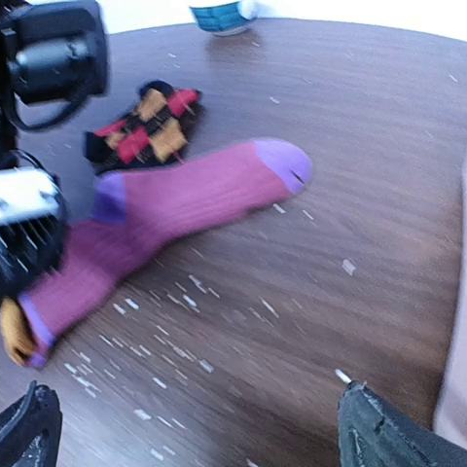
aligned with the sock at (150, 208) within 0.6 in? Answer yes or no.
=> no
Could you estimate how far the sock at (150, 208) is from the camera?
=> 9.9 in
